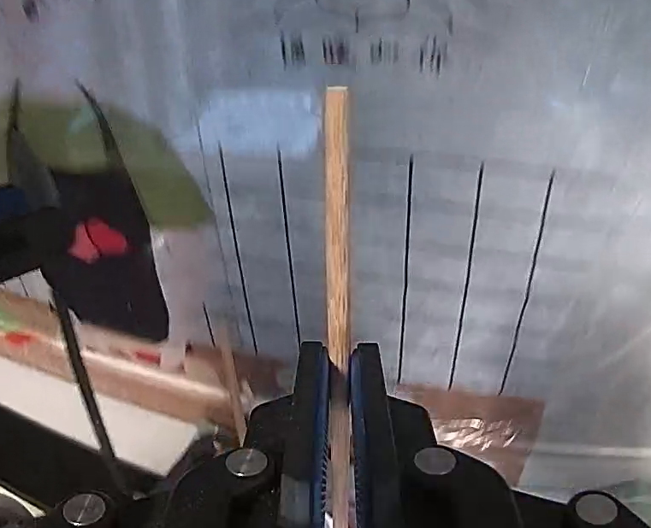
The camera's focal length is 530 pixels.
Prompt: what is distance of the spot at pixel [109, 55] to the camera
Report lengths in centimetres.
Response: Maybe 30.9 centimetres.

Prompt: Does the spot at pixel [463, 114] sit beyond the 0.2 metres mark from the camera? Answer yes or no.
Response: yes

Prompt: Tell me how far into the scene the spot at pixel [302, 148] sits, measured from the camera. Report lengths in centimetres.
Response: Around 31.1 centimetres.

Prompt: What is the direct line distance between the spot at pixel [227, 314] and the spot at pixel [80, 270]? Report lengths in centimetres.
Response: approx 15.3 centimetres

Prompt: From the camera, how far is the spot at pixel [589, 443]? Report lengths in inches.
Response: Looks like 15.5 inches.

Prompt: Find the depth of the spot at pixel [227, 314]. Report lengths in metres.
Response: 0.420 metres.

